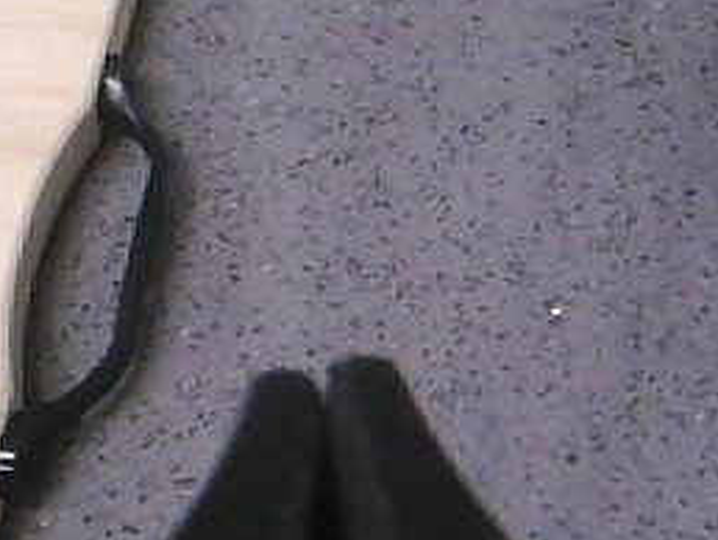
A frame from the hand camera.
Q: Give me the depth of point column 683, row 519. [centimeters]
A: The camera is 28.8 cm from point column 683, row 519.
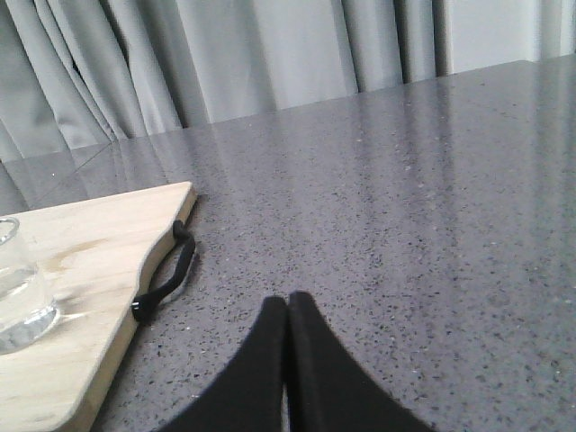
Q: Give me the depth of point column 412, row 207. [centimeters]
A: The camera is 33.0 cm from point column 412, row 207.
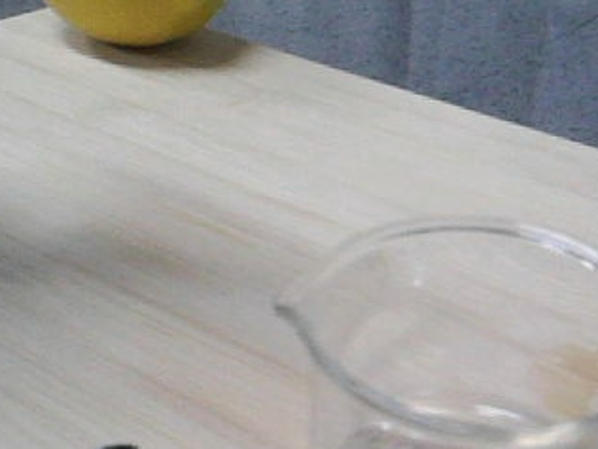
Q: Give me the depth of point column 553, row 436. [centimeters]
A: The camera is 15.2 cm from point column 553, row 436.
